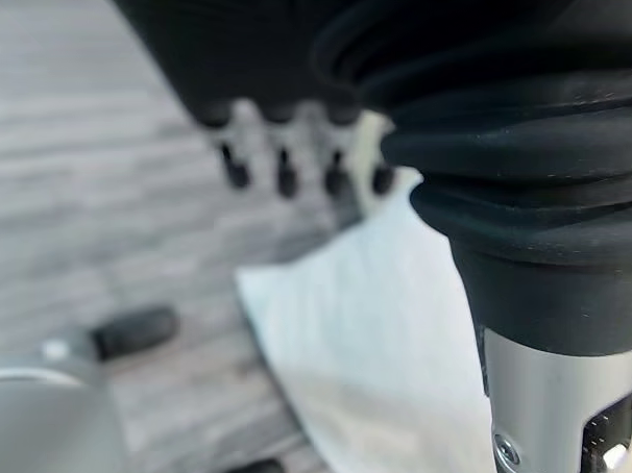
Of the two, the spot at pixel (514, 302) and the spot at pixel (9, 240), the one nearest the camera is the spot at pixel (514, 302).
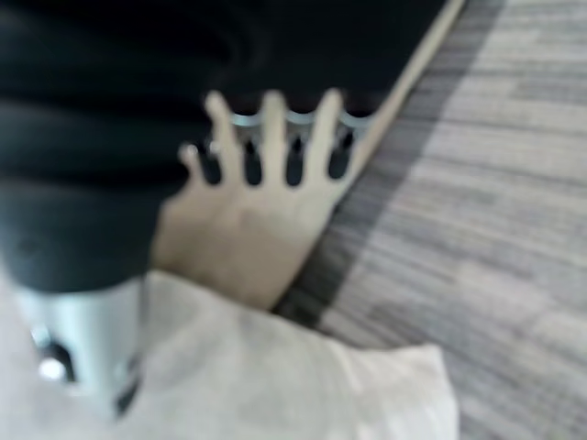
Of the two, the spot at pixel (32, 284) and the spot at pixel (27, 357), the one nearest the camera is the spot at pixel (32, 284).
